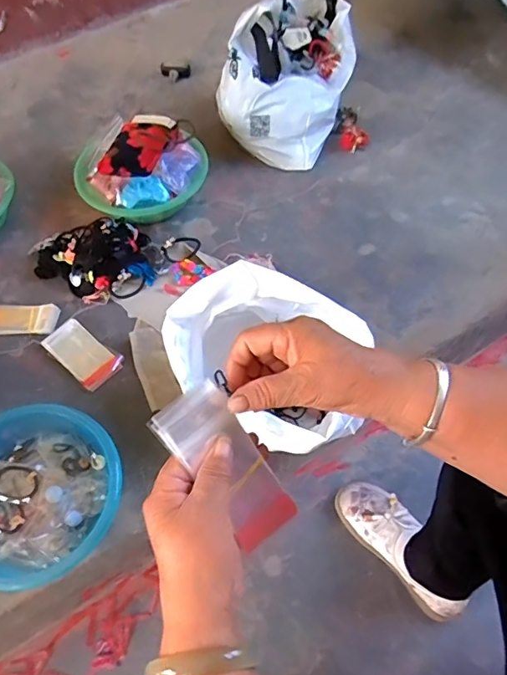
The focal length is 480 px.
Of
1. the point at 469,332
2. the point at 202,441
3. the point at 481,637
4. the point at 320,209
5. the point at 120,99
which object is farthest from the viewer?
the point at 120,99

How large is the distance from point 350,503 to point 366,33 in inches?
45.42

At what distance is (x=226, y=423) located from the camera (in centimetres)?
35.5

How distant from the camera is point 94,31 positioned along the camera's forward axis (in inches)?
51.98

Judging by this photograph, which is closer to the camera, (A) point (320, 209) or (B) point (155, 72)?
(A) point (320, 209)

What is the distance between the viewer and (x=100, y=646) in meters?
0.702

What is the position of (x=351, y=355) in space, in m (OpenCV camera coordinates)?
(0.065, 0.013, 0.327)

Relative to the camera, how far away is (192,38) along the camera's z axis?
1.291 metres

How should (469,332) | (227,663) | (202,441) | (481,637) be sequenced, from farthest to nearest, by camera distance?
1. (469,332)
2. (481,637)
3. (202,441)
4. (227,663)

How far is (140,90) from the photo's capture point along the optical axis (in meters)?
1.192

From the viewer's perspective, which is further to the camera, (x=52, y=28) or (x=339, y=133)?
(x=52, y=28)

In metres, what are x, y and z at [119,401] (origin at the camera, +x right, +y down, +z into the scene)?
(-0.205, 0.099, 0.723)

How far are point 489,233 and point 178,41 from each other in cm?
90.5

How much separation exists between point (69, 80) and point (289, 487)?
109.1cm

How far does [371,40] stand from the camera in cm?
128.6

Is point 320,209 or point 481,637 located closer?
point 481,637

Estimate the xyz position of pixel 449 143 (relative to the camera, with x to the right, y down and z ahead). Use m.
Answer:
(0.384, -0.378, 1.012)

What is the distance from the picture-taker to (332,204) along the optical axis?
3.142 feet

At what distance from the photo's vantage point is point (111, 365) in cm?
74.2

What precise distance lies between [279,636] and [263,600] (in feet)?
0.180

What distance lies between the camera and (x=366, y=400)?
1.070ft

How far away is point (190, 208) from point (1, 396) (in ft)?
1.601

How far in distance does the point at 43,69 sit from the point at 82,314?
788 mm
